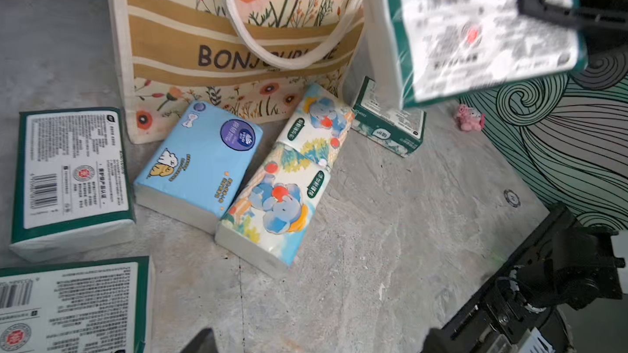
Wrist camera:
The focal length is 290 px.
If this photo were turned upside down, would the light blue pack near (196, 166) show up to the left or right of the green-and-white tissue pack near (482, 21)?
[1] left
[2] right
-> [2]
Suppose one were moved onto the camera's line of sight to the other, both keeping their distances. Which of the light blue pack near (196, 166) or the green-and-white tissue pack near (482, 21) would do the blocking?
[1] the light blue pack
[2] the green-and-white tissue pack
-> [2]
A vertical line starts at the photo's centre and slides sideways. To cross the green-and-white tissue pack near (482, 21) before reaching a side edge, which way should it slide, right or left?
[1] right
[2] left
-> [1]
